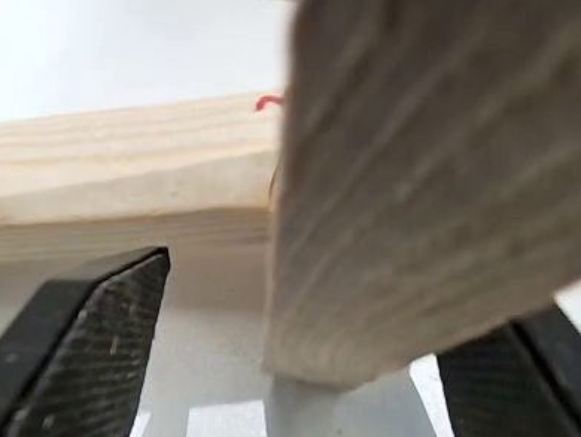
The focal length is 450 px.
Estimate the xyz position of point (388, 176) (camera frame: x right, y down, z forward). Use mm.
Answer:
(12, -5, 54)

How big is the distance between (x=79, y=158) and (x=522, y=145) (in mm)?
97

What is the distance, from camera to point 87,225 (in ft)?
0.334

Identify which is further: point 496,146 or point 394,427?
point 394,427

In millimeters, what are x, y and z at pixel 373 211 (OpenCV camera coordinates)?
(10, -1, 57)

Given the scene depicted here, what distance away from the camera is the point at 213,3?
0.193 m

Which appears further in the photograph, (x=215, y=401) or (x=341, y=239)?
(x=215, y=401)

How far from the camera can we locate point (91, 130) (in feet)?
0.376

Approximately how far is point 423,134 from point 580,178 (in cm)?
1.7

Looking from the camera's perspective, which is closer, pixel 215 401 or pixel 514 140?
pixel 514 140

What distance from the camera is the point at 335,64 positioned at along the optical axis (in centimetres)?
4.8

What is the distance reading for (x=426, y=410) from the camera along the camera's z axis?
0.349 feet

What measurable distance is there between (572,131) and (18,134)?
0.395ft

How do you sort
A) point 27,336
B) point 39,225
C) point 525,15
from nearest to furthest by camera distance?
point 525,15, point 27,336, point 39,225

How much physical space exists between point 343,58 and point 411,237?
0.025 m

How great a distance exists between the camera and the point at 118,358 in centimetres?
7.5

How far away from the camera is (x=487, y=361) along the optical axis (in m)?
0.067

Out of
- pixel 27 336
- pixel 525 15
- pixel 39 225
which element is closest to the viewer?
pixel 525 15

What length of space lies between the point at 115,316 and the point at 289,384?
0.055 meters

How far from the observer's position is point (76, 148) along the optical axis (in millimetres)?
112

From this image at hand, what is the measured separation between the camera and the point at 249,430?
0.108 metres

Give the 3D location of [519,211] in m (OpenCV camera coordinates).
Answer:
(0.027, -0.001, 0.053)
